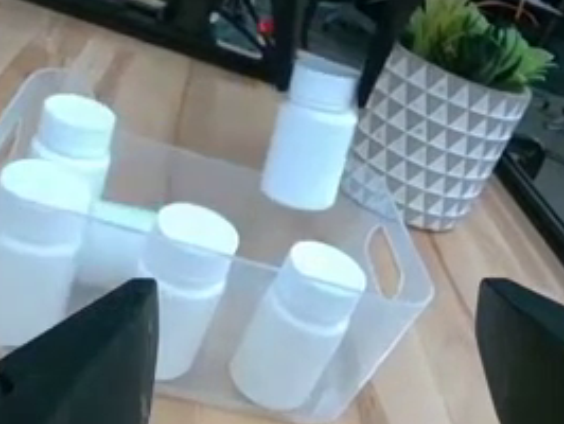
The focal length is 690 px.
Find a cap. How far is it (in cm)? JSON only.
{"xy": [77, 124], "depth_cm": 33.2}
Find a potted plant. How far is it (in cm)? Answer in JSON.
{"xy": [465, 71], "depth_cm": 51.3}
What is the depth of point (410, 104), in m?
0.513
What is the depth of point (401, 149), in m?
0.527
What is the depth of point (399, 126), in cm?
52.2
